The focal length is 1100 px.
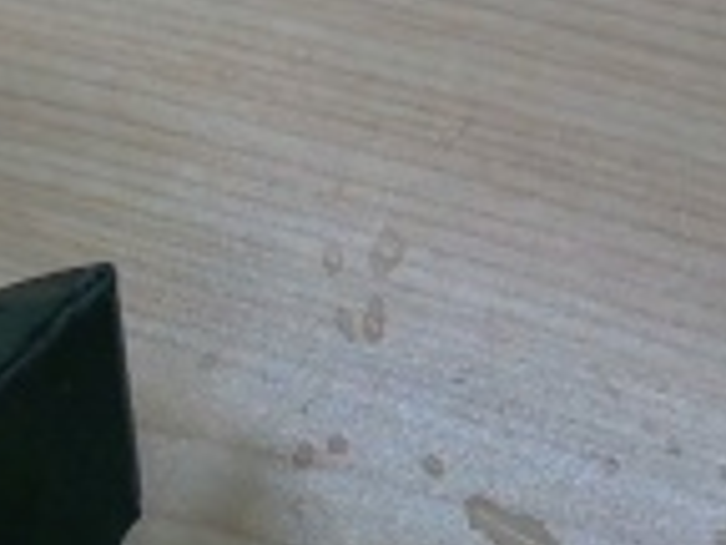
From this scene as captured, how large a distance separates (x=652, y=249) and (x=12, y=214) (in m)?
0.071

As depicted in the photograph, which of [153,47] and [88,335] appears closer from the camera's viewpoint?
[88,335]

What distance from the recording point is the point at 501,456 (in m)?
0.105

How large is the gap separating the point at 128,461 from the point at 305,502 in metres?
0.022

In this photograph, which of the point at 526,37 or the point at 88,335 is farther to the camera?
the point at 526,37

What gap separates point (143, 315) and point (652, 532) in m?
0.057

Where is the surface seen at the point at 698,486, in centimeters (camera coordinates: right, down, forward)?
(3.1, 2.0, 9.9)

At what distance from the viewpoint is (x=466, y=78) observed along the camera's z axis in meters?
0.123

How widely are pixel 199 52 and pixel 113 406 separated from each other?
0.058m

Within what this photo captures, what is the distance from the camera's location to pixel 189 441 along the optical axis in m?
0.114

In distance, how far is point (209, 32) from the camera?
5.29 inches

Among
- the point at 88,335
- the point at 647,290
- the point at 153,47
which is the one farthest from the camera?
the point at 153,47

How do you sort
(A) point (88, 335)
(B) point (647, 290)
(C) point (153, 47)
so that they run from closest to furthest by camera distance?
1. (A) point (88, 335)
2. (B) point (647, 290)
3. (C) point (153, 47)

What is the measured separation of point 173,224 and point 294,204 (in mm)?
14

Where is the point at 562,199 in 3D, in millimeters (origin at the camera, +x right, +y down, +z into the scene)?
(21, -8, 115)

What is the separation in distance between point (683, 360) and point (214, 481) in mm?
47

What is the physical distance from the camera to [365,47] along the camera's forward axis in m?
0.128

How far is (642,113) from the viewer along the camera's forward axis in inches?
4.58

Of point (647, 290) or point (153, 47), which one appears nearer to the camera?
point (647, 290)

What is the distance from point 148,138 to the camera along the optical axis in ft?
0.427

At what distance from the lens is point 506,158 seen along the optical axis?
118 millimetres

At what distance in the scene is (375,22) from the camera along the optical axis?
13.0 centimetres

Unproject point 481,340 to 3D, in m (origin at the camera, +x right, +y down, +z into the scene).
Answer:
(0.012, 0.007, 0.110)
